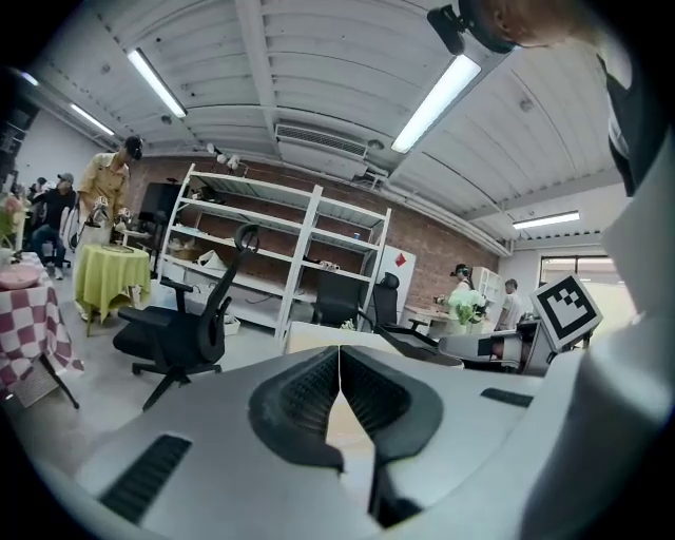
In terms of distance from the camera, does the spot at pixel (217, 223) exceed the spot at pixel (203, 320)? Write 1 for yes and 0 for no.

1

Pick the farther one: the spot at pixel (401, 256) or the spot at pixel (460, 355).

spot at pixel (401, 256)

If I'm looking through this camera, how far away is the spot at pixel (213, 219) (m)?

2.25

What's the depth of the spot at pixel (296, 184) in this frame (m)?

2.45

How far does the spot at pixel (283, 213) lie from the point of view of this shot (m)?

2.42

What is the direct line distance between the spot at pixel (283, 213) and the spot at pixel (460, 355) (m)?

2.68

